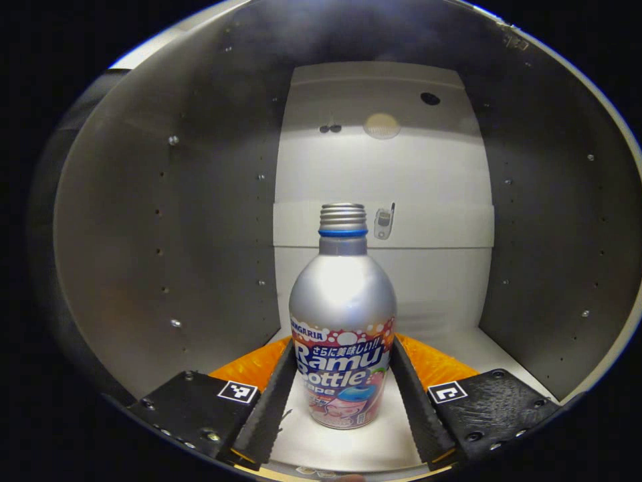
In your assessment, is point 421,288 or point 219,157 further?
point 421,288

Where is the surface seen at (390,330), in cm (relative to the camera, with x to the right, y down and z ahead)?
(3.5, 5.4, 9.9)

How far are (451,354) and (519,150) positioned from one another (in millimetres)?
324

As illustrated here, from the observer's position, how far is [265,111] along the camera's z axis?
0.851 ft

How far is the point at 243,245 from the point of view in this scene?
0.822ft

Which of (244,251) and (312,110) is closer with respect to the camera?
(244,251)

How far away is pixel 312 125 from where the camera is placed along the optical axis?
319 mm

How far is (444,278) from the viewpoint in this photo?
0.268 metres

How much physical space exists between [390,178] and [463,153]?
13.7cm

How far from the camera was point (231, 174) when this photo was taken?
0.216 metres

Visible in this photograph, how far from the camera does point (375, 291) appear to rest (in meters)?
0.096

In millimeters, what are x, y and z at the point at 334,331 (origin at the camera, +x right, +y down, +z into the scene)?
(5, 46, 89)

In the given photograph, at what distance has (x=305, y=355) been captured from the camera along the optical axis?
3.96 inches

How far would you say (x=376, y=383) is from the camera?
102mm

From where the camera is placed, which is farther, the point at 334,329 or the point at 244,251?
the point at 244,251

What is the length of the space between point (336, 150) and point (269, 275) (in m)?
0.240

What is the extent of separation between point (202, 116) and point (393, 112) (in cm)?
29.6

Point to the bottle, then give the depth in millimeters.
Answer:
[342, 314], 89 millimeters

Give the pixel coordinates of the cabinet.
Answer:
[124, 268]
